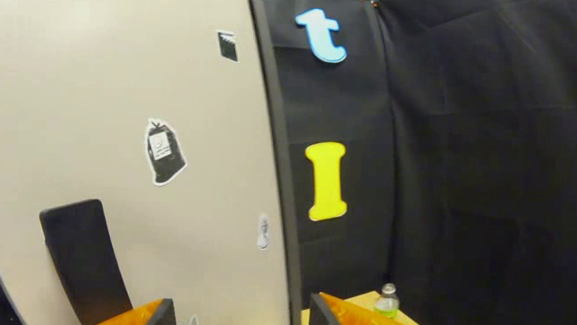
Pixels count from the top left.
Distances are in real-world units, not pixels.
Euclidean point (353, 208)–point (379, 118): 43 cm
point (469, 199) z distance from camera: 87 cm
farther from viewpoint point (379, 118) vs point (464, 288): Point (379, 118)
